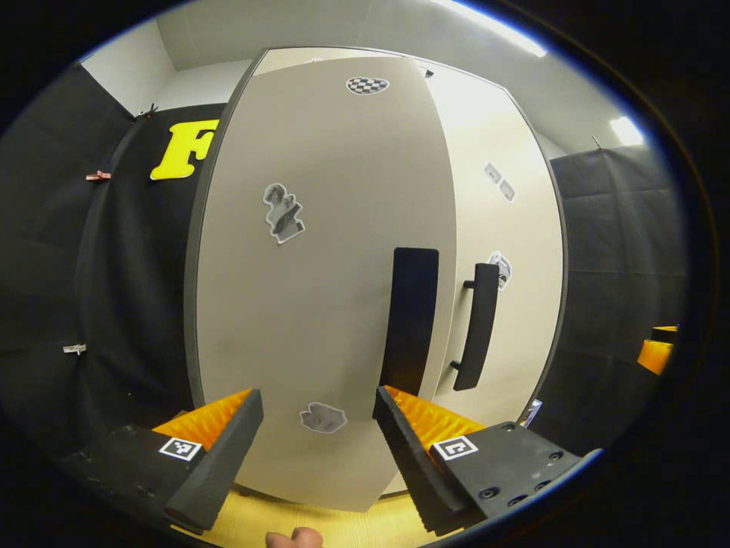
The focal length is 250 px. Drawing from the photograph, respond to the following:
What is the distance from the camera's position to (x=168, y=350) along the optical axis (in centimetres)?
57.7

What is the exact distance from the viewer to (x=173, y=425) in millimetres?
65

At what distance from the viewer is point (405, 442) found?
0.083 metres

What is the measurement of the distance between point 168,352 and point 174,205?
0.580 meters

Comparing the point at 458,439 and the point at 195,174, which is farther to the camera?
the point at 195,174

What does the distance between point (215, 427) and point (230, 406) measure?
0.026 meters

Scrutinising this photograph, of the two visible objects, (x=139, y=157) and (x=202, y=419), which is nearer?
(x=202, y=419)

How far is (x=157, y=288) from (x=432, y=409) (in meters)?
0.842

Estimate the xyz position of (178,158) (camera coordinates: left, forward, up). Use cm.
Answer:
(64.7, 59.2, 49.3)

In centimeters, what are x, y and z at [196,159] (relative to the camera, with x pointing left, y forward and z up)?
(57.3, 62.1, 47.8)

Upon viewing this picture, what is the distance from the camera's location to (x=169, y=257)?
0.594 m

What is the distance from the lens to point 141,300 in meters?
0.546

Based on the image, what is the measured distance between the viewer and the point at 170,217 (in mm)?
593

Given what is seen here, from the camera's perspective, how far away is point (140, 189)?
0.534 meters

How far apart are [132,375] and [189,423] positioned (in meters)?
0.916

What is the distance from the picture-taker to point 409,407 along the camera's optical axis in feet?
0.382

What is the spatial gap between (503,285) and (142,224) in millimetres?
1108

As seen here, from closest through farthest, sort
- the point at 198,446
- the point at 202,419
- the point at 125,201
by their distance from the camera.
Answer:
the point at 198,446 < the point at 202,419 < the point at 125,201

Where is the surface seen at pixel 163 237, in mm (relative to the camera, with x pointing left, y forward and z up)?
(644, 584, 141)

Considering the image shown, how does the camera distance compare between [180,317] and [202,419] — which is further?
[180,317]

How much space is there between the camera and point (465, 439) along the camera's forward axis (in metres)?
0.072

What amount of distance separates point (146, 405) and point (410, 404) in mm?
1044

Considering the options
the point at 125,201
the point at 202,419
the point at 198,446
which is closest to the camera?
the point at 198,446
